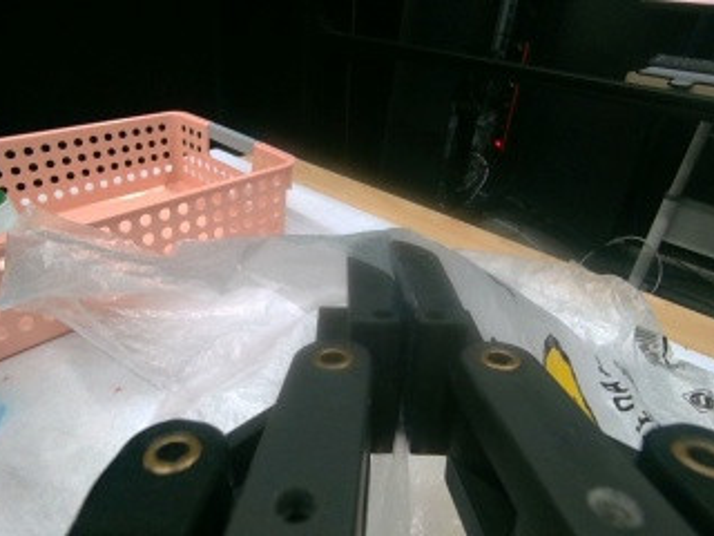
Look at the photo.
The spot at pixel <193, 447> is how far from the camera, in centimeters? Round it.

I'd estimate 6 centimeters.

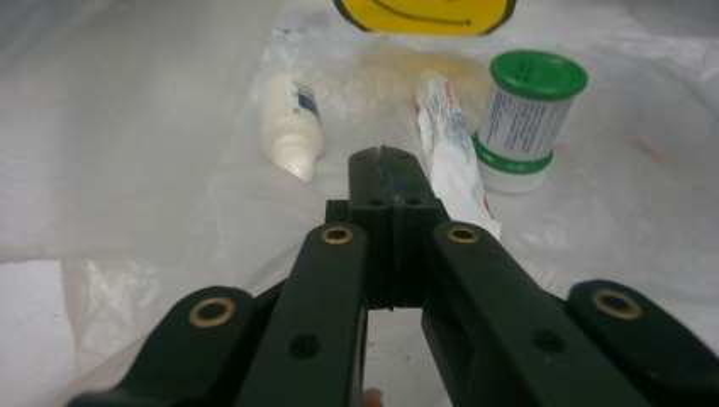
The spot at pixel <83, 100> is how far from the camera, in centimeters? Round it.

I'd estimate 24 centimeters.

